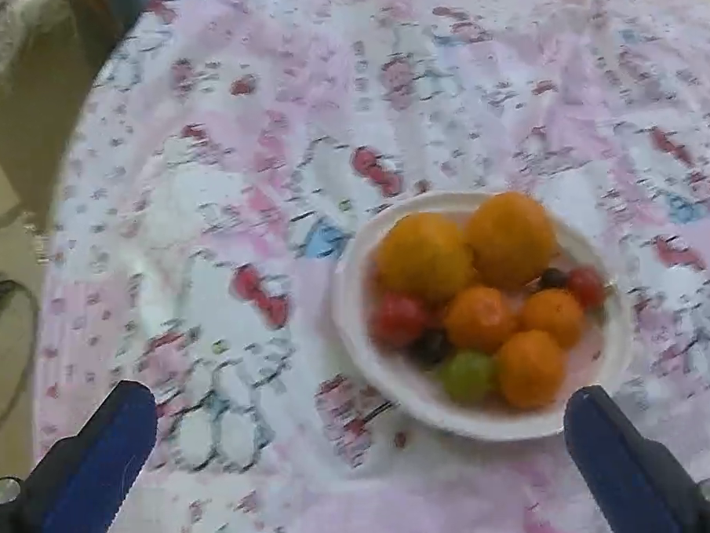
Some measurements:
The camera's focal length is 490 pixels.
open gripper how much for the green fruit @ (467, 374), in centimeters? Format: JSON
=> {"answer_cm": 3}
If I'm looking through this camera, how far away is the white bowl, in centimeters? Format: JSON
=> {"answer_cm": 27}
